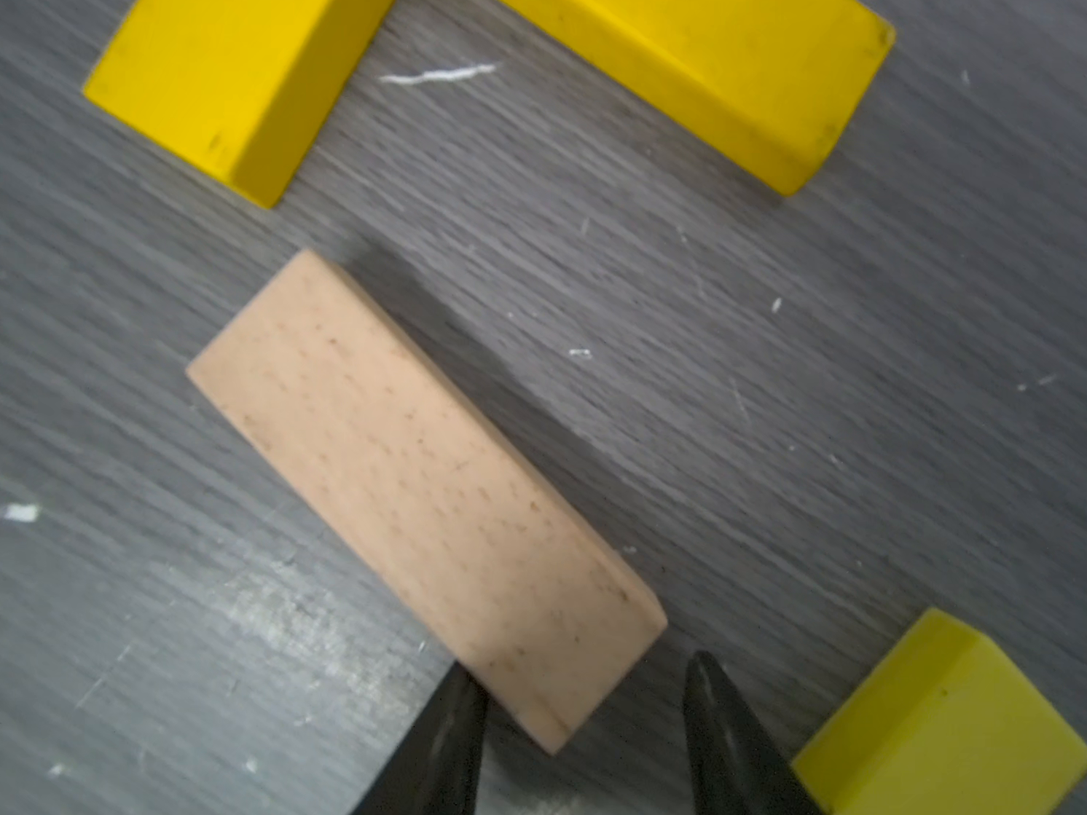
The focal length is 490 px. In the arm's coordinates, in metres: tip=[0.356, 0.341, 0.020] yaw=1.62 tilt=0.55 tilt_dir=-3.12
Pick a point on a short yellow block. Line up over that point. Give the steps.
Short yellow block: at (943, 728)
Where the gripper would land: (600, 674)
Offset right in the picture ≈ 0.059 m
Offset up in the picture ≈ -0.004 m
Picture right, in the arm's axes = (cos(yaw), sin(yaw)) = (cos(1.62), sin(1.62)) = (-0.049, 0.999)
Picture up, in the arm's axes = (-sin(yaw), cos(yaw)) = (-0.999, -0.049)
Move = offset right × picture right + offset up × picture up = 0.059 × (-0.049, 0.999) + (-0.004) × (-0.999, -0.049) = (0.001, 0.059) m
Target = tip + move = (0.356, 0.341) + (0.001, 0.059) = (0.357, 0.400) m
Length of the move = √(0.001² + 0.059²) = 0.059 m
Lined up already (within 0.02 m)? 0.059 ≥ 0.02, so no
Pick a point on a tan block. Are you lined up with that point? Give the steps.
Tan block: at (422, 484)
Where the gripper would land: (600, 674)
Offset right in the picture ≈ -0.031 m
Offset up in the picture ≈ 0.035 m
Picture right, in the arm's axes = (cos(yaw), sin(yaw)) = (cos(1.62), sin(1.62)) = (-0.049, 0.999)
Picture up, in the arm's axes = (-sin(yaw), cos(yaw)) = (-0.999, -0.049)
Move = offset right × picture right + offset up × picture up = -0.031 × (-0.049, 0.999) + 0.035 × (-0.999, -0.049) = (-0.033, -0.033) m
Target = tip + move = (0.356, 0.341) + (-0.033, -0.033) = (0.323, 0.308) m
Length of the move = √((-0.033)² + (-0.033)²) = 0.047 m
Lined up (within 0.02 m)? 0.047 ≥ 0.02, so no
